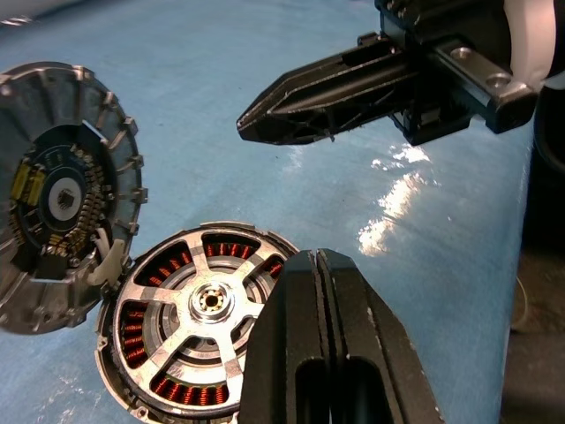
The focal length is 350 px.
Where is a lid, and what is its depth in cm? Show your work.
Pixel: (73, 194)
Opposite edges: (73, 66), (73, 325)
Size in pixels = 325 - 66 = 259 px
True size: about 8.9 cm
Distance = focal length * true size / size in pixels = 350 * 8.9 / 259 = 12.0 cm
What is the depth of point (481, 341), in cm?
18.7
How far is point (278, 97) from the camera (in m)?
0.131
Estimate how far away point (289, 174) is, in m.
0.278
